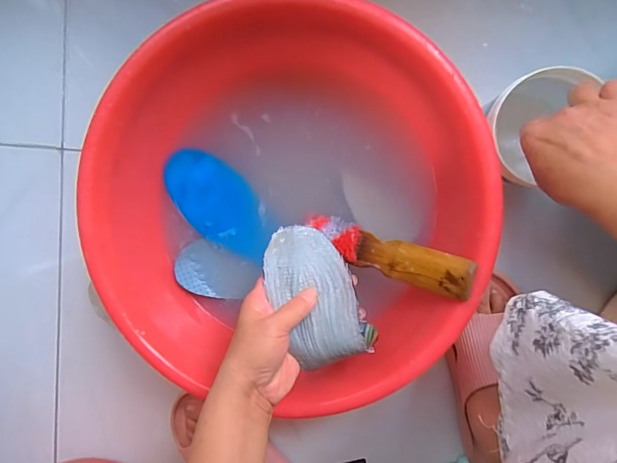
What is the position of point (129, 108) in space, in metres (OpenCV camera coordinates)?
(-0.187, -0.129, 0.426)

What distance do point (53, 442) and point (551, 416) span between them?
0.68 meters

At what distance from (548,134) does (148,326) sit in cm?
43.4

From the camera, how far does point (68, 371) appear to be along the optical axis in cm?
63.4

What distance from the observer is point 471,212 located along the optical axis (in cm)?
39.4

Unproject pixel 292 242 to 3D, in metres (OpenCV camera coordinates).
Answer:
(-0.016, 0.011, 0.423)

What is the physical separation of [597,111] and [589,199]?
0.262 ft

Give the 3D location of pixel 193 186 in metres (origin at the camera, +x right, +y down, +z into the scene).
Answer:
(-0.143, -0.056, 0.507)

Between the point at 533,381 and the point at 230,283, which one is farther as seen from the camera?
the point at 230,283

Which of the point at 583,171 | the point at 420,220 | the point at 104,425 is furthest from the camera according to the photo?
the point at 104,425

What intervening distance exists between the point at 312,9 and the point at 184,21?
0.406ft

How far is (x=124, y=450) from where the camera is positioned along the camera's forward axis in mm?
629

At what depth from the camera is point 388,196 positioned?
0.48 metres

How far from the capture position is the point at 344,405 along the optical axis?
0.41 metres

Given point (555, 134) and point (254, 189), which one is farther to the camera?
point (254, 189)

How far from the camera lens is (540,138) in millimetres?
342

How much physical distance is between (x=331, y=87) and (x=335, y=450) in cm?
48.9

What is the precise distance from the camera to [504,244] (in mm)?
523

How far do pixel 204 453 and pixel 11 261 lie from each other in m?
0.51

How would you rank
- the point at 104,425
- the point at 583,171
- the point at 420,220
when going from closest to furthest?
the point at 583,171, the point at 420,220, the point at 104,425

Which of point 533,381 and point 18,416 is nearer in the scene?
point 533,381

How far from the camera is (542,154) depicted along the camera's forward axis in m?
0.34

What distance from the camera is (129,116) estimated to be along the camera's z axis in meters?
0.43
